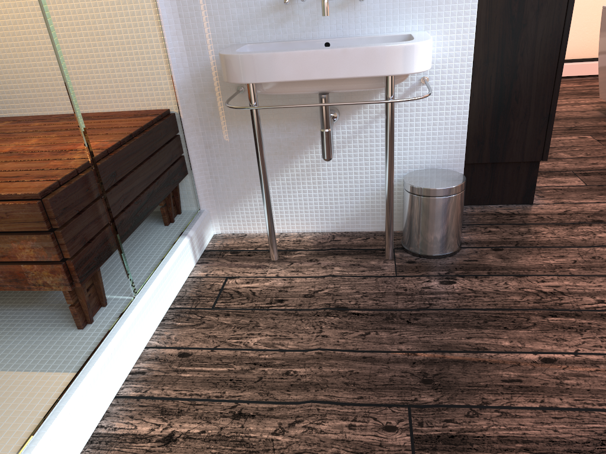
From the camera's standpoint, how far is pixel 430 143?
6.37ft

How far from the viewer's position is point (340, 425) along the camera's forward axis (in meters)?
1.24

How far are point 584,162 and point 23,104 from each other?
8.58 feet

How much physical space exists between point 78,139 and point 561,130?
298 centimetres

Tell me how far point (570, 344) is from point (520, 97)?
1.07 m

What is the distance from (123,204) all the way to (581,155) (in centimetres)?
243

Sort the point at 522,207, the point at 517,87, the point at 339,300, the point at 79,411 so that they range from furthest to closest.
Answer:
1. the point at 522,207
2. the point at 517,87
3. the point at 339,300
4. the point at 79,411

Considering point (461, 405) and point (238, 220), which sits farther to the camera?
point (238, 220)

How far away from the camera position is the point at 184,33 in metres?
1.85

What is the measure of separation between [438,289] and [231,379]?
2.44 ft

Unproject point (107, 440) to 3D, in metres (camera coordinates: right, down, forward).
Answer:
(-0.47, 0.46, 1.25)

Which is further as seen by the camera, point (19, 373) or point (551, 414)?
point (551, 414)

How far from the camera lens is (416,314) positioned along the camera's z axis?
1.61 meters

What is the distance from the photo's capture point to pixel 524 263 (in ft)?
6.03

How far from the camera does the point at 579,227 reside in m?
2.05

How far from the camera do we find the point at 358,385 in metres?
1.36

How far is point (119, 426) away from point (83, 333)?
0.25 metres

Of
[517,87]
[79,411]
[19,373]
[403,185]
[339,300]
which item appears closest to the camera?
[19,373]

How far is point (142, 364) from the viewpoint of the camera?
1.49 meters

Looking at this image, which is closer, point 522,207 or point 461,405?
point 461,405

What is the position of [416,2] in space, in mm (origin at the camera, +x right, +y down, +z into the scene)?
(372, -807, 1722)

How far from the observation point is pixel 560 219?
2132 mm

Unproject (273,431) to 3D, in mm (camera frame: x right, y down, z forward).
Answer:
(-71, 436, 1243)
